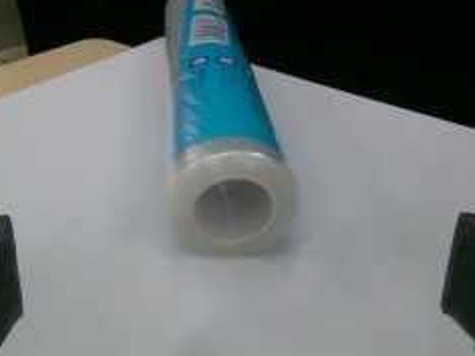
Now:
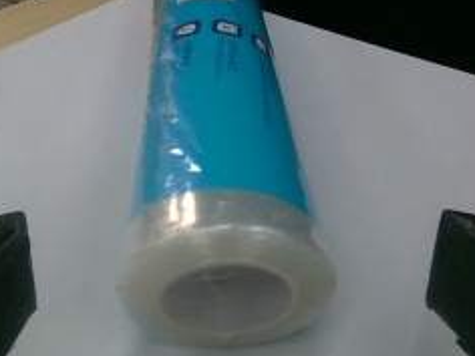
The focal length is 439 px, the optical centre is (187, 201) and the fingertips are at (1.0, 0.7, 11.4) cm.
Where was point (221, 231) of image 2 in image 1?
[230, 155]
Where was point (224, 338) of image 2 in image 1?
[230, 245]
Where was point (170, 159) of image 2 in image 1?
[195, 126]
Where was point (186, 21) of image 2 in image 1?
[198, 56]
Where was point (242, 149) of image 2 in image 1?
[239, 120]
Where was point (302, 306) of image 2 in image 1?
[280, 216]
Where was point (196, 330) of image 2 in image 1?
[213, 239]
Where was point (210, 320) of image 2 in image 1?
[222, 229]
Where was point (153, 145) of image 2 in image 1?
[182, 122]
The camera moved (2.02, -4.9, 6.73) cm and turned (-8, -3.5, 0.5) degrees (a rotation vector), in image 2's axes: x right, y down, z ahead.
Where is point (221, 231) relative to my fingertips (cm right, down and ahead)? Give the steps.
In image 1: (230, 155)
Lens distortion: small
With the camera's turn undone = (230, 155) rotated by (8, 3.5, -0.5) degrees = (258, 91)
Parallax in y = 91 - 231 = -140 px
Pixels from centre = 91 - 201 = -110 px
Depth = (focal length * move down - pixels from centre * move ahead) / parallax = (439 * (-4.9) - (-110) * 6.73) / (-140) = (-2151.1 - (-740.3)) / (-140) = -1410.8 / (-140) = 10.1 cm
Right of the camera = (x - centre x) * depth / focal length = (221 - 187) * 10.1 / 439 = 0.8 cm
Down from the camera = (y - centre y) * depth / focal length = (231 - 201) * 10.1 / 439 = 0.7 cm
From the fingertips = (right, down, depth) - fingertips = (0.8, 0.7, 10.1) - (1.0, 0.7, 11.4) = (-0.2, 0.0, -1.3) cm
Is that point where the fingertips would close? yes
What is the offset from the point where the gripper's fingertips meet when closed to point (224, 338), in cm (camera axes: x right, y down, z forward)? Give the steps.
In image 1: (230, 245)
Lens distortion: small
With the camera's turn undone = (230, 245) rotated by (8, 3.5, -0.5) degrees = (257, 183)
Parallax in y = 183 - 338 = -155 px
Pixels from centre = 183 - 201 = -18 px
Depth = (focal length * move down - pixels from centre * move ahead) / parallax = (439 * (-4.9) - (-18) * 6.73) / (-155) = (-2151.1 - (-121.14)) / (-155) = -2029.96 / (-155) = 13.1 cm
Right of the camera = (x - centre x) * depth / focal length = (224 - 187) * 13.1 / 439 = 1.1 cm
Down from the camera = (y - centre y) * depth / focal length = (338 - 201) * 13.1 / 439 = 4.1 cm
From the fingertips = (right, down, depth) - fingertips = (1.1, 4.1, 13.1) - (1.0, 0.7, 11.4) = (0.1, 3.4, 1.7) cm
Is that point where the fingertips would close? no
